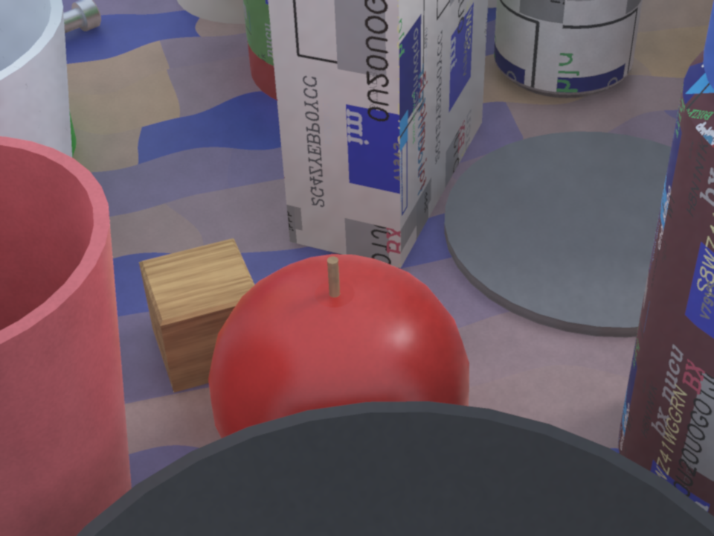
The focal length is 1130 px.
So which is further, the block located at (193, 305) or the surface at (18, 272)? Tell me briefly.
The block located at (193, 305) is farther.
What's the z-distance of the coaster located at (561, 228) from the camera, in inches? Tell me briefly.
The coaster located at (561, 228) sits about 14.2 inches away.
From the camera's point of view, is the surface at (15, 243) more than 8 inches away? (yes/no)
Yes.
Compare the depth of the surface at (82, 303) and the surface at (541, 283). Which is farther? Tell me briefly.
It would be the surface at (541, 283).
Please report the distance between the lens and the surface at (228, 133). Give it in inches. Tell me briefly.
Depth: 16.3 inches.
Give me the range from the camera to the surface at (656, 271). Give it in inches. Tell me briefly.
It's roughly 9.6 inches from the lens.
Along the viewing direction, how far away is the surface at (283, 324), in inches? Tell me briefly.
Maybe 10.0 inches.
